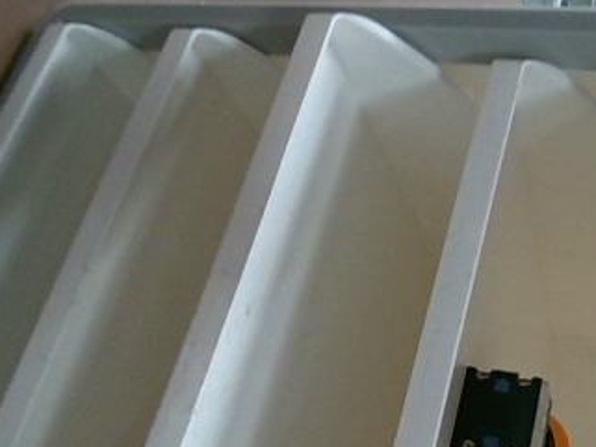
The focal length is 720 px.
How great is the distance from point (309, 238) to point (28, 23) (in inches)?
6.93

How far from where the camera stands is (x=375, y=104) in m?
0.283

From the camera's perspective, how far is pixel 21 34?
0.339 metres

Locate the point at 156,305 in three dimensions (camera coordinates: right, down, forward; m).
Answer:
(-0.053, 0.031, 0.282)

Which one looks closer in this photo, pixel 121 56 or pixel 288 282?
pixel 288 282

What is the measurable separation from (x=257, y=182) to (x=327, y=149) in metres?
0.039

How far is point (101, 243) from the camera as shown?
26.8 cm

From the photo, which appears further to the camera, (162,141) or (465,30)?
(162,141)

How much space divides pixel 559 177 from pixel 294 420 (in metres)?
0.145

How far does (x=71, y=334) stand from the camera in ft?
0.849

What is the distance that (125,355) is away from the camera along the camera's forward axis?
0.889 feet

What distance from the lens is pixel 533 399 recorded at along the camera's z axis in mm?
256

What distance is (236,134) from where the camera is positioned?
31.8 cm

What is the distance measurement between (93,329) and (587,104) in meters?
0.195

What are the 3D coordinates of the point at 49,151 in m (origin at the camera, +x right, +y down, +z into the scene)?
(-0.106, -0.031, 0.326)

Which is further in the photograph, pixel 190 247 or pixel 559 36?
pixel 190 247

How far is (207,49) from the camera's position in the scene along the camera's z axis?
11.83 inches
